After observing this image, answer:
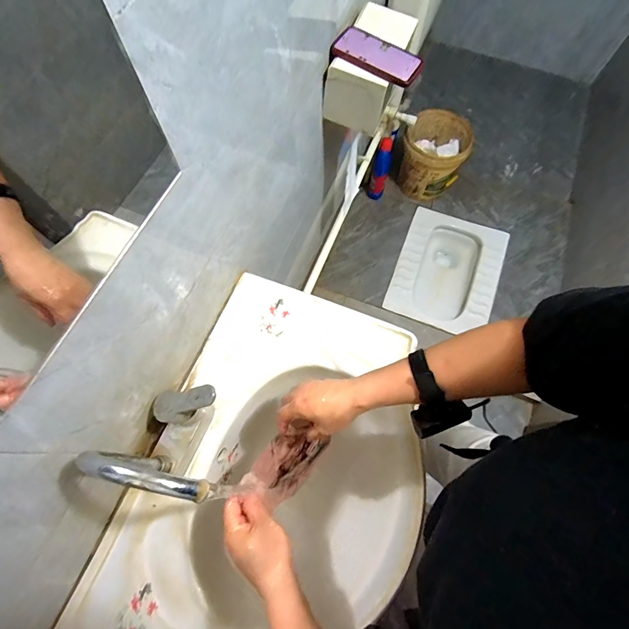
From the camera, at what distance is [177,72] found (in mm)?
346

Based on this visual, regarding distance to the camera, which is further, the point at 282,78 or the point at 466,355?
the point at 282,78

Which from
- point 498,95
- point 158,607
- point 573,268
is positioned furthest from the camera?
point 498,95

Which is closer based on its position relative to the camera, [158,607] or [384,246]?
[158,607]

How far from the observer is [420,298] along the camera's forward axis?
141.4 centimetres

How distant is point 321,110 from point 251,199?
320mm

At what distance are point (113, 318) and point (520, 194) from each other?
1680 millimetres

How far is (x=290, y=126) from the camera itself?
25.30 inches

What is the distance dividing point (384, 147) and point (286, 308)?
3.343 ft

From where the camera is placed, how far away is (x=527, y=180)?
1580 mm

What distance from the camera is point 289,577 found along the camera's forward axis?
14.98 inches

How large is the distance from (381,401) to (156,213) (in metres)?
0.328

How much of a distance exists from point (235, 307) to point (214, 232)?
150mm

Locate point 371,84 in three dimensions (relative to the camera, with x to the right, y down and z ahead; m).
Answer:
(0.106, -0.426, 0.679)

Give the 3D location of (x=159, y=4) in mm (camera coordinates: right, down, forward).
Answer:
(-126, -254, 306)

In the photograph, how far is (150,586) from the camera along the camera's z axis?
1.653 feet

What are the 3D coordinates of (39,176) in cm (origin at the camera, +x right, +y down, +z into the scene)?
(-89.1, -44.8, 120.7)

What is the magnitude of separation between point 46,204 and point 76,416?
1.200 m

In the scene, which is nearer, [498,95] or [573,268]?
[573,268]

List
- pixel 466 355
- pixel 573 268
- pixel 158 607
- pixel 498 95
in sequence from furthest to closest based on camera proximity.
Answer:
pixel 498 95 > pixel 573 268 > pixel 158 607 > pixel 466 355

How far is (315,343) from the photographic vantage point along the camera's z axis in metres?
0.616

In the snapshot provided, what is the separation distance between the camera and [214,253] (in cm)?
55.1

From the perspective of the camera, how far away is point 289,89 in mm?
587
